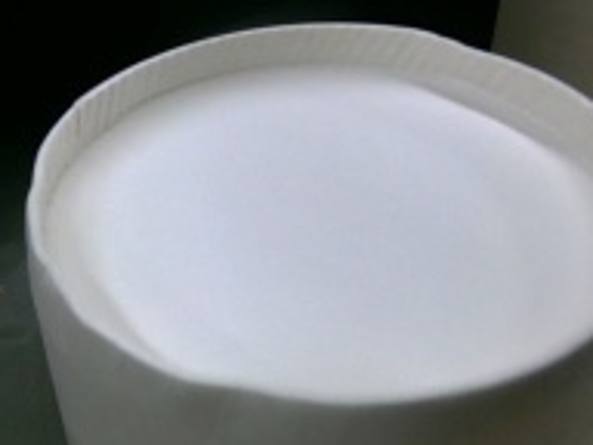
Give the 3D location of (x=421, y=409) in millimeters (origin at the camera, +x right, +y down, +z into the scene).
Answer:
(10, 15, 54)

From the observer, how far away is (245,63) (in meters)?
0.111

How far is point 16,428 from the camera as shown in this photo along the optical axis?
7.2 centimetres

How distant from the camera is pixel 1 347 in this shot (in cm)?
7.1

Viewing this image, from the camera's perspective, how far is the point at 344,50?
0.113 m

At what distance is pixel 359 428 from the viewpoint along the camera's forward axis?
0.054 meters

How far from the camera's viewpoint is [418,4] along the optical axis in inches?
48.90

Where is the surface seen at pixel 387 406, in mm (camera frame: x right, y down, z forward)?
(7, 14, 53)

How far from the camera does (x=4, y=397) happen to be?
0.232 feet

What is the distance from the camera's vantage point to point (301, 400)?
5.3 cm

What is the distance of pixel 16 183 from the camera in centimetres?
85.2
